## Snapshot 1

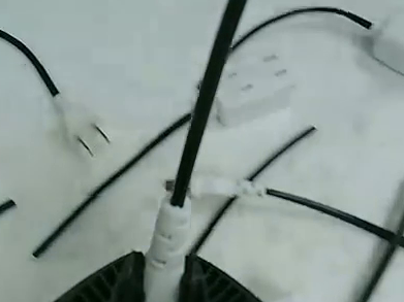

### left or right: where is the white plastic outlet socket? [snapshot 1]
Right.

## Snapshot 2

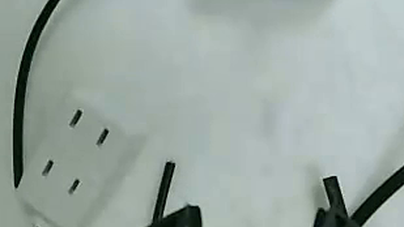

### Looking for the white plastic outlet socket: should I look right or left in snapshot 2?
Left.

